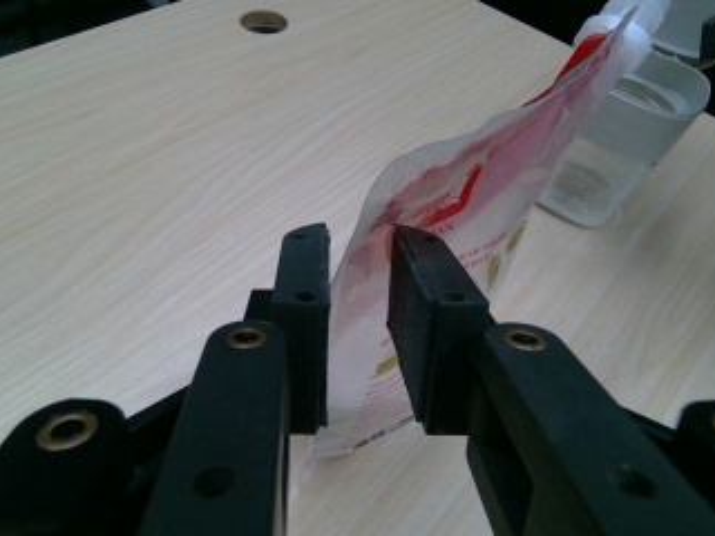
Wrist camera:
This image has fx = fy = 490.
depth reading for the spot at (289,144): 15.2 in
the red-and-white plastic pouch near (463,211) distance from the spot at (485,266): 1.6 in
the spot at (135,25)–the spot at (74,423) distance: 20.1 in
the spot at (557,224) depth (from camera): 14.9 in
